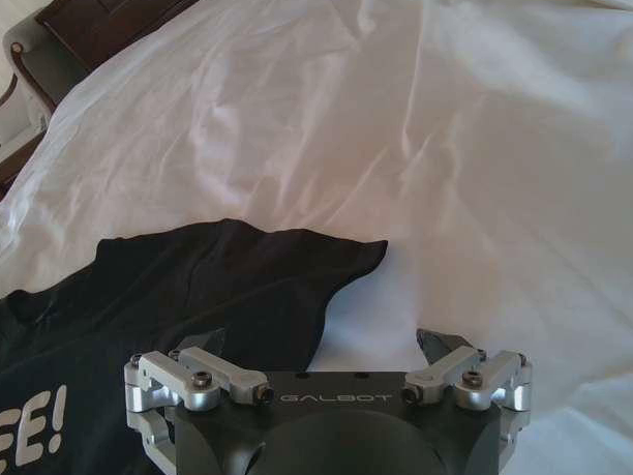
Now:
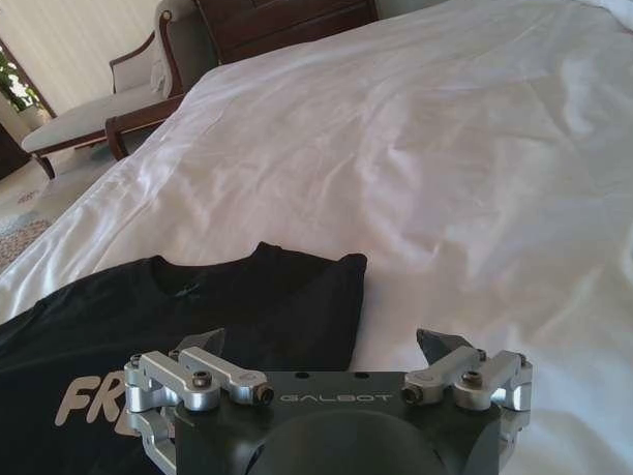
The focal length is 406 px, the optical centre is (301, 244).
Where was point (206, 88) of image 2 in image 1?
[65, 109]
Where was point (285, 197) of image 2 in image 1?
[129, 188]
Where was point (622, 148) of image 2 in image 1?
[398, 34]
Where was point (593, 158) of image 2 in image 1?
[376, 52]
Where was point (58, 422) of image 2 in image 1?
out of view
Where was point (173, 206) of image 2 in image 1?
[33, 237]
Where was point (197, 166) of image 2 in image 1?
[54, 189]
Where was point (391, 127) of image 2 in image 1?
[215, 86]
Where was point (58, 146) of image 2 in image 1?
out of view
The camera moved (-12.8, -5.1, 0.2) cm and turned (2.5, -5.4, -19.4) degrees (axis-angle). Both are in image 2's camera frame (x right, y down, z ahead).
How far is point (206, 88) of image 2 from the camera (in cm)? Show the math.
In image 1: (65, 109)
Lens distortion: small
With the camera's turn undone = (65, 109) rotated by (-2.5, 5.4, 19.4) degrees = (167, 73)
Parallax in x = 167 - 206 = -39 px
Pixels from centre = 167 - 301 = -134 px
Depth = (focal length * move right - pixels from centre * move ahead) / parallax = (406 * (-12.8) - (-134) * 0.2) / (-39) = (-5196.8 - (-26.8)) / (-39) = -5170 / (-39) = 132.6 cm
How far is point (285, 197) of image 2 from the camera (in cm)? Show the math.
In image 1: (129, 188)
Lens distortion: small
With the camera's turn undone = (129, 188) rotated by (-2.5, 5.4, 19.4) degrees = (197, 162)
Parallax in x = 197 - 285 = -88 px
Pixels from centre = 197 - 301 = -104 px
Depth = (focal length * move right - pixels from centre * move ahead) / parallax = (406 * (-12.8) - (-104) * 0.2) / (-88) = (-5196.8 - (-20.8)) / (-88) = -5176 / (-88) = 58.8 cm
